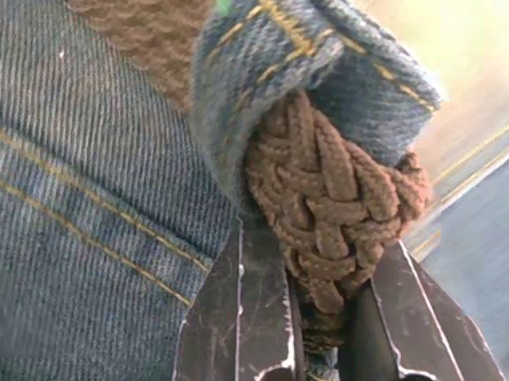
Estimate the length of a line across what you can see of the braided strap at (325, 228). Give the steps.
Real size ≈ 2.2 cm
Endpoints: (247, 178), (377, 261)
Apparent size = √((377 - 247)² + (261 - 178)²) = 154 px
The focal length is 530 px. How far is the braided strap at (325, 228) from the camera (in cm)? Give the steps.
Depth = focal length × real size / apparent size = 530 × 2.2 / 154 = 7.6 cm
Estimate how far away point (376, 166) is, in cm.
6.9
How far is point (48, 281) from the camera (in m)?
0.10
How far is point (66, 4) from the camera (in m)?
0.10
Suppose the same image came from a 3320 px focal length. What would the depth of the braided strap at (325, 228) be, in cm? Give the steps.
Depth = focal length × real size / apparent size = 3320 × 2.2 / 154 = 47.4 cm
